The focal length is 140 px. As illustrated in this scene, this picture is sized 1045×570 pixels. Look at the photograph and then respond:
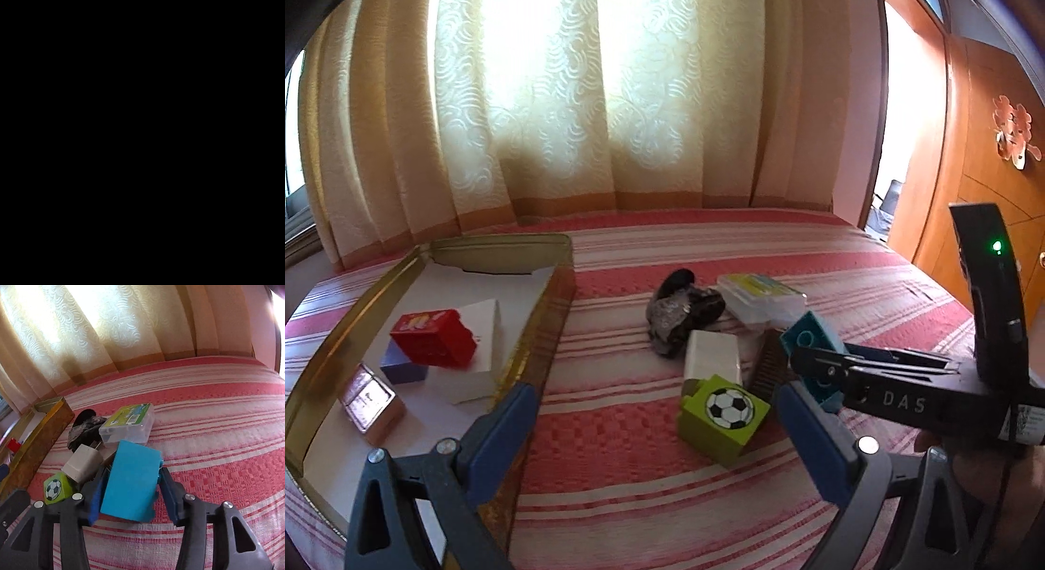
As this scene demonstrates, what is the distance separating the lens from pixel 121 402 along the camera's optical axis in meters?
0.261

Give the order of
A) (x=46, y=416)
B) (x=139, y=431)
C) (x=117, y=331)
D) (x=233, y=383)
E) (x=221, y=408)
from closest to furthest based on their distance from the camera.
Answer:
(x=139, y=431) < (x=221, y=408) < (x=46, y=416) < (x=233, y=383) < (x=117, y=331)

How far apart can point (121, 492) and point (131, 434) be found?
62 millimetres

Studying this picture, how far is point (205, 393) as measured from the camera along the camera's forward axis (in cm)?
22.2

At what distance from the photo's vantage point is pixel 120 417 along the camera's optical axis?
0.527 ft

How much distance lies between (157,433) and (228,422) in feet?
0.341

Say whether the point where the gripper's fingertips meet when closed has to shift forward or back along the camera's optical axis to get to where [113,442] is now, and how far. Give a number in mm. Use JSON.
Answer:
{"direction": "forward", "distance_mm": 20}

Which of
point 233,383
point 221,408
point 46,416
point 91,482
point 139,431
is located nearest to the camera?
point 91,482

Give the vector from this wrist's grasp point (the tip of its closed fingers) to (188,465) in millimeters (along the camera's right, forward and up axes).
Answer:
(58, 9, 5)

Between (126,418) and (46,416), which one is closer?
(126,418)

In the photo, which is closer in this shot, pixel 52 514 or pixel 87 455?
pixel 52 514

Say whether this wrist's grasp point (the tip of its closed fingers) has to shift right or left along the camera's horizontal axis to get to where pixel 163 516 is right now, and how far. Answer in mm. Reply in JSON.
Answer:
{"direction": "right", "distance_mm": 29}

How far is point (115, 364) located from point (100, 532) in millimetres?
426

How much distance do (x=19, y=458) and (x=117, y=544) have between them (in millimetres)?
199

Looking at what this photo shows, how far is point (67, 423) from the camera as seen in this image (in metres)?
0.256

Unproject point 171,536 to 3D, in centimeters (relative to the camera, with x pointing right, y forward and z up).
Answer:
(2.7, 8.6, -9.3)

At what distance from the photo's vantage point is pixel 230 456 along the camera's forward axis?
127 millimetres

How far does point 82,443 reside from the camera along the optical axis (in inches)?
6.83

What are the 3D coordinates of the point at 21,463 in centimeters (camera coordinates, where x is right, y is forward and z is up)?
(-20.1, 15.1, -5.6)

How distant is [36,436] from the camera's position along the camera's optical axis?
183 mm

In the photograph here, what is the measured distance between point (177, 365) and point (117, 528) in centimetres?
38.1

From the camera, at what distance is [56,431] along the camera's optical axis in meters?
0.229

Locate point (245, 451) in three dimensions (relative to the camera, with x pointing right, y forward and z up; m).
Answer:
(0.124, 0.125, -0.025)

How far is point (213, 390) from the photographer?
22.2 centimetres

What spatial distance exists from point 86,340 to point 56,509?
408 millimetres

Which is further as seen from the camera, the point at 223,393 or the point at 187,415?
the point at 223,393

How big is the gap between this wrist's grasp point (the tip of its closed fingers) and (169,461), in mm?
44
